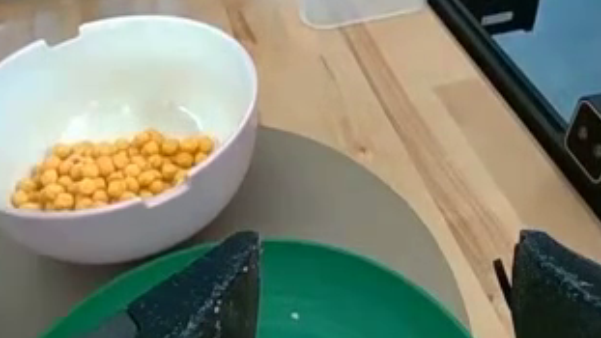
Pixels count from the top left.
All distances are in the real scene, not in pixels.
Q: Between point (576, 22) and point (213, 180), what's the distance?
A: Roughly 201.1 centimeters.
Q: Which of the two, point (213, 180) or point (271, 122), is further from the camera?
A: Point (271, 122).
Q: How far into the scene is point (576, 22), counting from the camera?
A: Roughly 203.3 centimeters.
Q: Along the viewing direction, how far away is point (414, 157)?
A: Roughly 44.9 centimeters.
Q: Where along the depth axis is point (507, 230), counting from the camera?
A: Roughly 39.8 centimeters.
